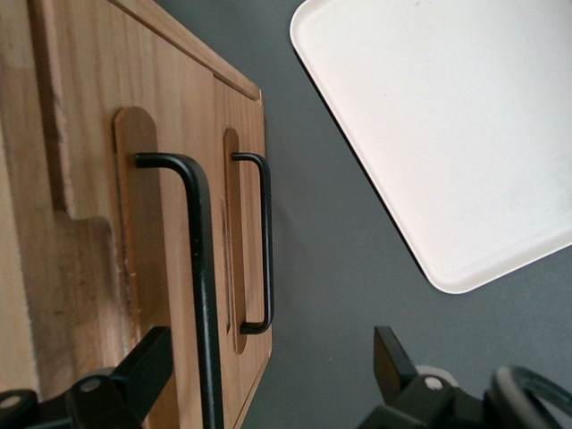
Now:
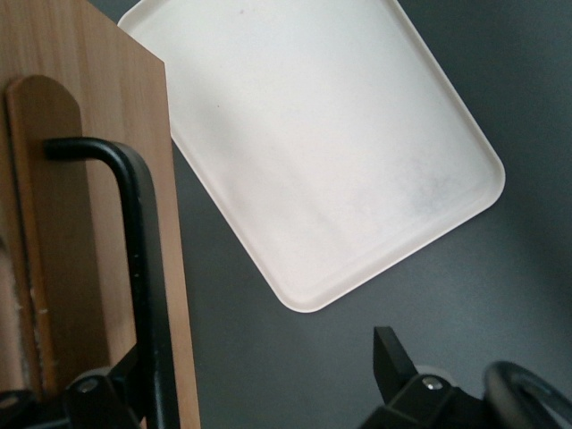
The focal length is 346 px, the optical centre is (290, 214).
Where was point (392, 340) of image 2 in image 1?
on the gripper
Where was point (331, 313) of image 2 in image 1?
[475, 296]
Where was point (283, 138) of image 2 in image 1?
[446, 129]
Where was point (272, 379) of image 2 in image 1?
[409, 353]
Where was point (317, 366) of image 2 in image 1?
[455, 344]
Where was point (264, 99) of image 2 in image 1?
[431, 91]
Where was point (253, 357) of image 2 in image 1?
[393, 332]
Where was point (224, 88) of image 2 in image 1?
[392, 79]
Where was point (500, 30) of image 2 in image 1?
out of view
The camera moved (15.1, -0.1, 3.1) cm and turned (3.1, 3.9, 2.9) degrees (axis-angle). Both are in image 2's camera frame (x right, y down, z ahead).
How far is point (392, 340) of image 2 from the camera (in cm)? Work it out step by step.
In image 1: it moves with the camera, so can't triangulate
Depth by eye ~ 12.4 cm
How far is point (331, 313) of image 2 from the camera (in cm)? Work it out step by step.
In image 1: (475, 296)
Lens distortion: small
Without the rotation = (475, 296) rotated by (-3.1, -3.9, -2.9) degrees = (452, 304)
Disparity in x = 452 - 331 = 121 px
Pixels from centre = 452 - 290 = 162 px
Depth = (focal length * move right - pixels from centre * move ahead) / disparity = (346 * 15.1 - 162 * 3.1) / 121 = (5224.6 - 502.2) / 121 = 4722.4 / 121 = 39.0 cm
